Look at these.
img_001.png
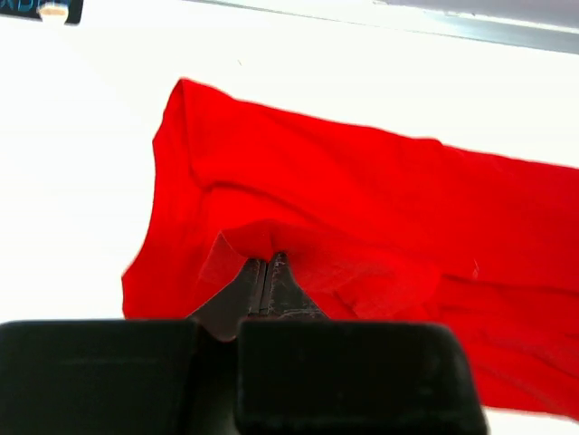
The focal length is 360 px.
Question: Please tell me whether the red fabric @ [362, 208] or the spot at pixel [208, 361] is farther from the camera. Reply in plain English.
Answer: The red fabric @ [362, 208] is more distant.

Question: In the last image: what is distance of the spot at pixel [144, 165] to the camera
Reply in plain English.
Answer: Estimated at 0.325 m.

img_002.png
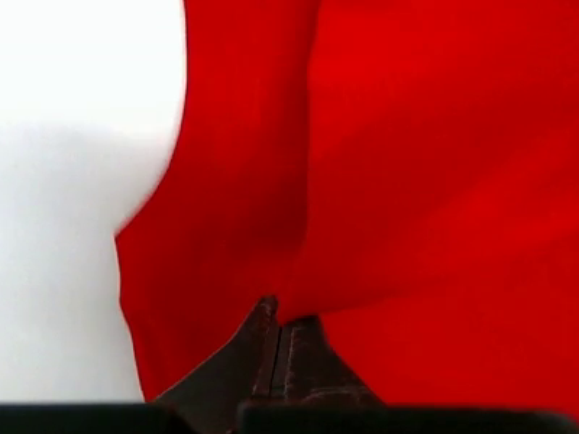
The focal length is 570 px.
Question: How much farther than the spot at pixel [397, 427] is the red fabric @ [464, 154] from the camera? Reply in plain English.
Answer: That's about 0.164 m.

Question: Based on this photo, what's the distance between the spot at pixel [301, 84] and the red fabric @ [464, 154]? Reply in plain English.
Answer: Estimated: 0.062 m.

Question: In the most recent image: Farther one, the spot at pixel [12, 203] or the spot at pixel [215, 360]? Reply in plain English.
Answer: The spot at pixel [12, 203] is farther.

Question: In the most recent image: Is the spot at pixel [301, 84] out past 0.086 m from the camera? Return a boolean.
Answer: True

